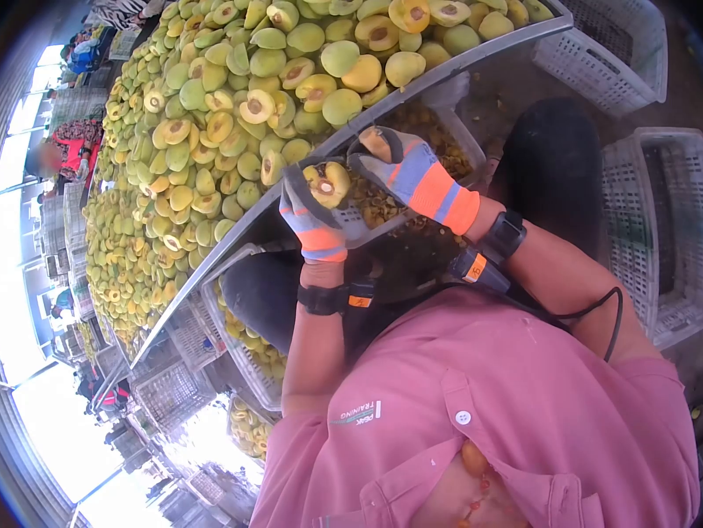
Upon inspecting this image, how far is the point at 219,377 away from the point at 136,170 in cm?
147.4

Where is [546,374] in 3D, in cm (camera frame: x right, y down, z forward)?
(14.3, 7.9, 14.7)

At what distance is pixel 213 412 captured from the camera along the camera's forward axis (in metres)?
1.816

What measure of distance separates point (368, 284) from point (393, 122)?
47.1 centimetres

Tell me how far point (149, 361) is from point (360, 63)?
2.973 metres

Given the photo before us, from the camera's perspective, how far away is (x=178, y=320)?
1.171 meters

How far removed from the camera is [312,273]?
339mm

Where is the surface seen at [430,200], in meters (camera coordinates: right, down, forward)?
(0.080, -0.065, 0.262)

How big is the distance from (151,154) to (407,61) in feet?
1.856

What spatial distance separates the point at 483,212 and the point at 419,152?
0.300 feet

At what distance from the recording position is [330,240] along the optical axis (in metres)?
0.317

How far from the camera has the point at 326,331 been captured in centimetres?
35.2

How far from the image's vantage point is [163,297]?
694 millimetres

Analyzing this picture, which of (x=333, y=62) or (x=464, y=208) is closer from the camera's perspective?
(x=464, y=208)

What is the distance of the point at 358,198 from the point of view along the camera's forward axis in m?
0.728

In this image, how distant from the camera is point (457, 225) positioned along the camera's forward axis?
0.267 m

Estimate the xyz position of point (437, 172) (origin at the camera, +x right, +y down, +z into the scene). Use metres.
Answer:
(0.088, -0.096, 0.260)

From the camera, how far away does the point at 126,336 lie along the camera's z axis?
1118mm

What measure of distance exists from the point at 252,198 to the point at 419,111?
43.8cm
